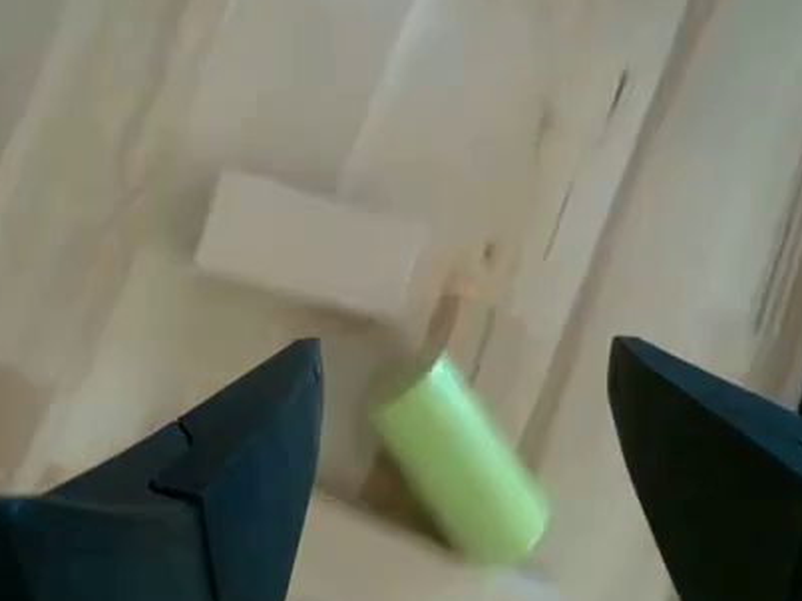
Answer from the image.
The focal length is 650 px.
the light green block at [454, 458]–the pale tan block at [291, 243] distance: 7.6cm
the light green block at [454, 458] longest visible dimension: 6.0cm
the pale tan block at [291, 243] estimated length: 6.0cm
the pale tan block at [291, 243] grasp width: 2.9cm
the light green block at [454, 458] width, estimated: 3.0cm
